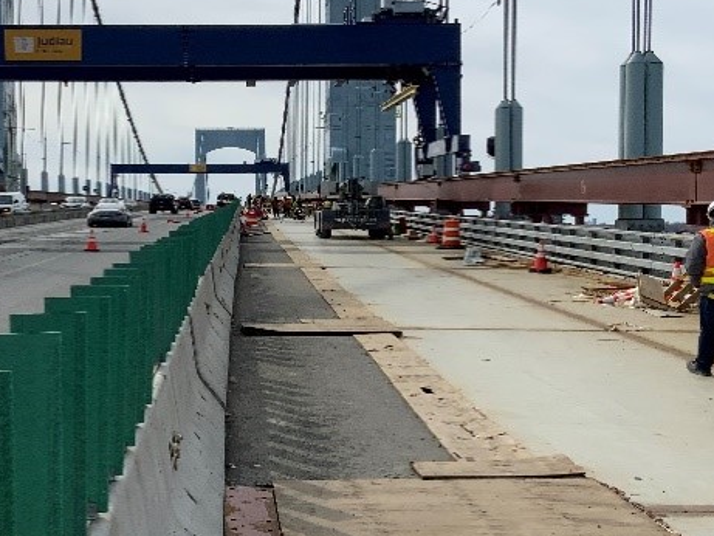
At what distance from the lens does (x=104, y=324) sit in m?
4.32

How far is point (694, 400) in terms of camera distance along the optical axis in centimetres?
1024

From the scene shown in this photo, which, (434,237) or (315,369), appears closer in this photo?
(315,369)

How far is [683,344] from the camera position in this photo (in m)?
14.3

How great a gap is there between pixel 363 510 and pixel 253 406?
3654 millimetres

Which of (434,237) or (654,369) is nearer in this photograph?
(654,369)

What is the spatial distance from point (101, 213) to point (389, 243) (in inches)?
719

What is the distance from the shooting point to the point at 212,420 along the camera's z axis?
7844 mm

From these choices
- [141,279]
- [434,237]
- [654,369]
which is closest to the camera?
[141,279]

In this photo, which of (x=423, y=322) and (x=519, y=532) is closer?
(x=519, y=532)

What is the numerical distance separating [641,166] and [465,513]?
1781 centimetres

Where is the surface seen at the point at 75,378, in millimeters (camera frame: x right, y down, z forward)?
(-836, 329, 3703)

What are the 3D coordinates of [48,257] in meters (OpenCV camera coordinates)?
(-7.95, -0.26, 32.15)

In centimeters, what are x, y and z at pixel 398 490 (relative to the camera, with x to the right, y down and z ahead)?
(23, 121, 692)

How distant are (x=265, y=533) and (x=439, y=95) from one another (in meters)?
40.2

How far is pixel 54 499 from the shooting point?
10.2 feet

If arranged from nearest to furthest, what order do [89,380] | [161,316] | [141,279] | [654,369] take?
1. [89,380]
2. [141,279]
3. [161,316]
4. [654,369]

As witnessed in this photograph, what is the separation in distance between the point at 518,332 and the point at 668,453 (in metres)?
7.35

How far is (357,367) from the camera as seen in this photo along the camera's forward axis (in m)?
12.4

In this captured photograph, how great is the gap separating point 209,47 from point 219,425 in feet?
131

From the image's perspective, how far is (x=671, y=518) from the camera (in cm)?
648

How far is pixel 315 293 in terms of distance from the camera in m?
21.8

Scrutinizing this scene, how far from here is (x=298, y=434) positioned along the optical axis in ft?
28.8
